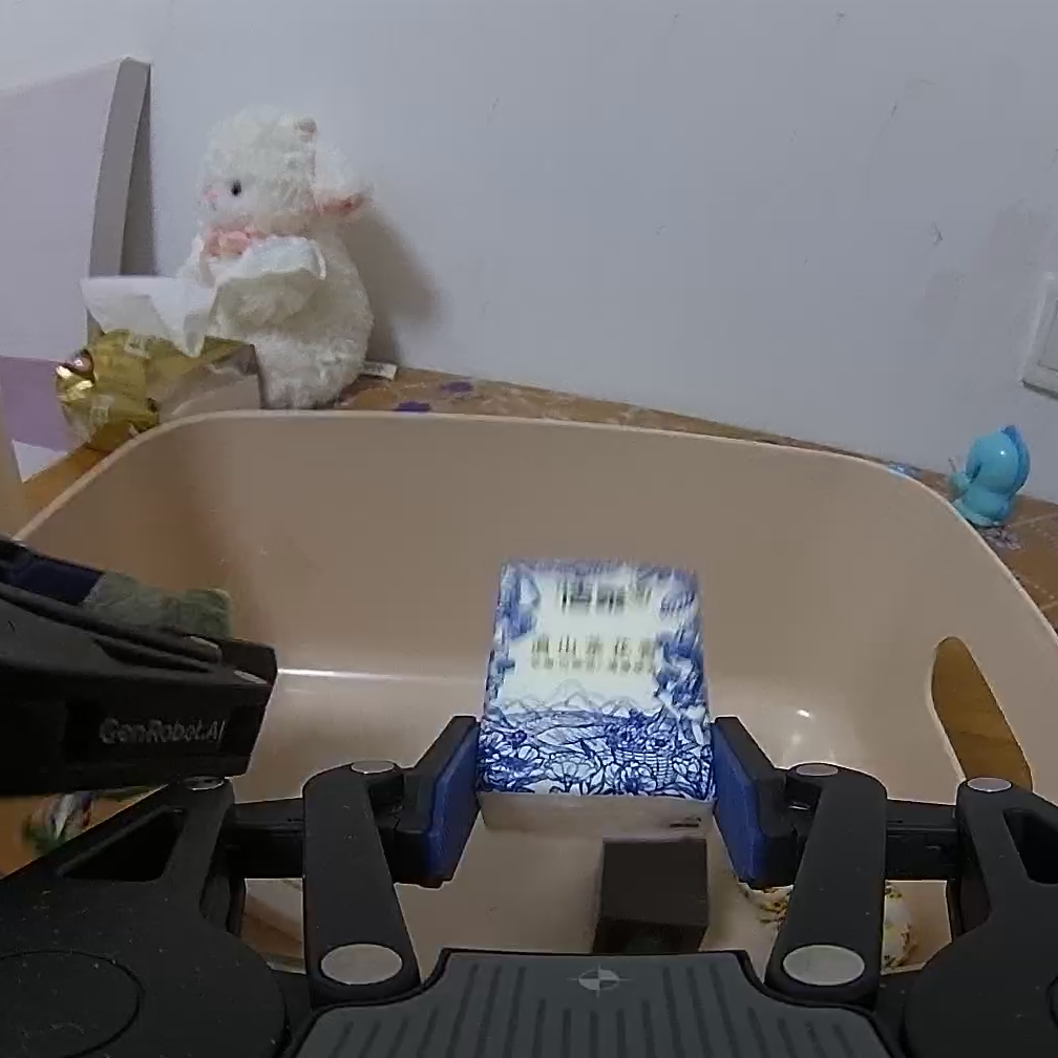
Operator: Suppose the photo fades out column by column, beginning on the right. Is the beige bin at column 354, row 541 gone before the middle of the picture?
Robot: no
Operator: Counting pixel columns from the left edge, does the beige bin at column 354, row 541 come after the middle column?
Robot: no
